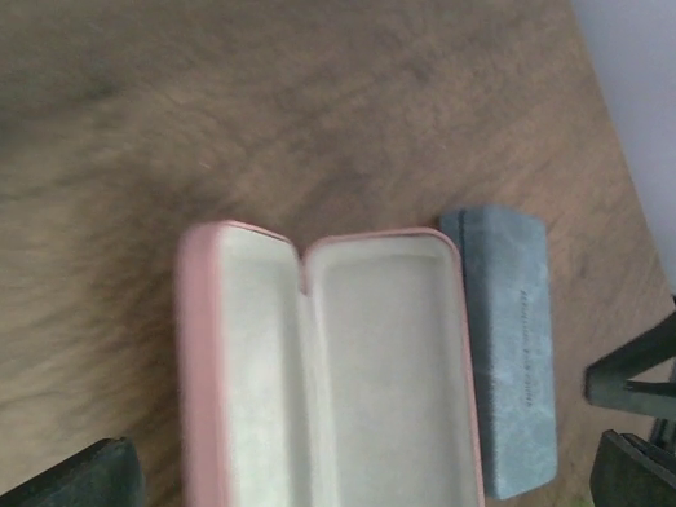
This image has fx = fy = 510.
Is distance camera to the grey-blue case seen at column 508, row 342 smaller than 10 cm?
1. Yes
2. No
2

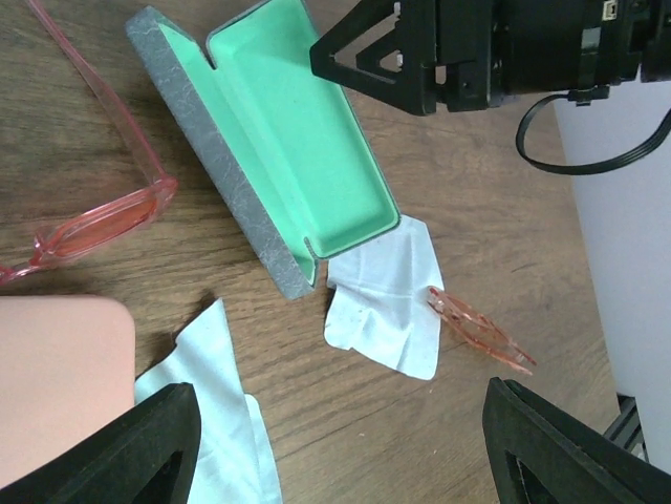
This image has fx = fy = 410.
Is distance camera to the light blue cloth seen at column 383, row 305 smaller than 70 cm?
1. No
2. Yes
2

